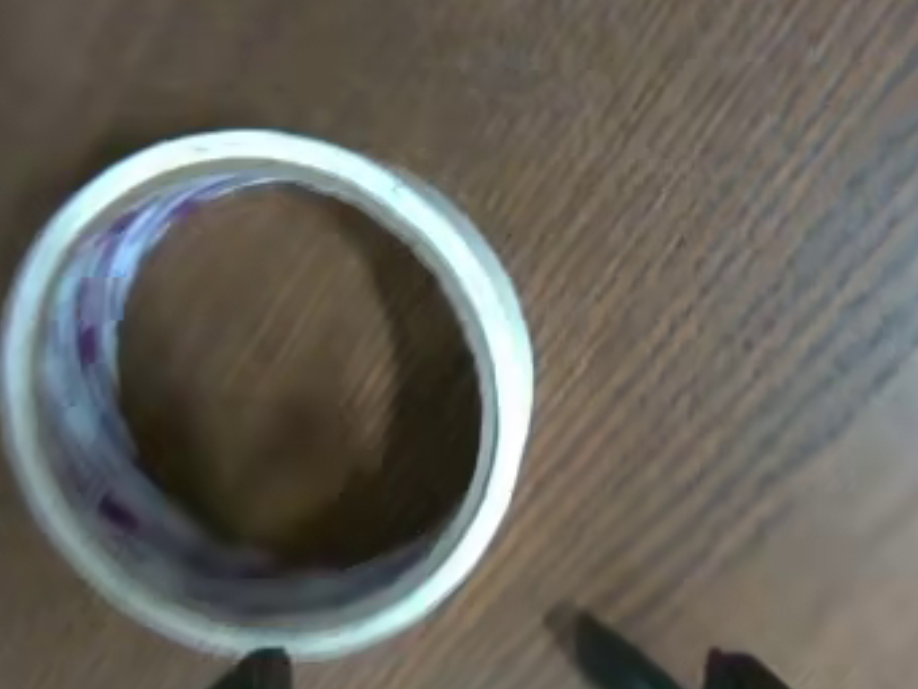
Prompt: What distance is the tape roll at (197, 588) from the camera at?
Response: Its depth is about 160 millimetres.

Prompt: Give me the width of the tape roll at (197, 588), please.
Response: roughly 92 millimetres

